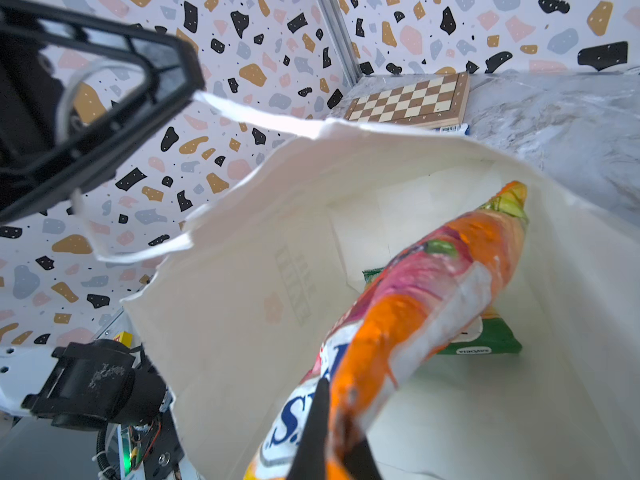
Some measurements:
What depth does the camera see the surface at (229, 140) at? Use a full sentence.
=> The surface at (229, 140) is at a depth of 0.651 m.
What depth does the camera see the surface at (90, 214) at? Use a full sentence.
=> The surface at (90, 214) is at a depth of 0.556 m.
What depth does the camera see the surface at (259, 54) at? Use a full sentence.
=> The surface at (259, 54) is at a depth of 0.620 m.
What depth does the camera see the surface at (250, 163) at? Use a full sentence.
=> The surface at (250, 163) is at a depth of 0.698 m.
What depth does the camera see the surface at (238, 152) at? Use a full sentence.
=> The surface at (238, 152) is at a depth of 0.673 m.
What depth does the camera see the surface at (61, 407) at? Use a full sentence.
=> The surface at (61, 407) is at a depth of 0.303 m.
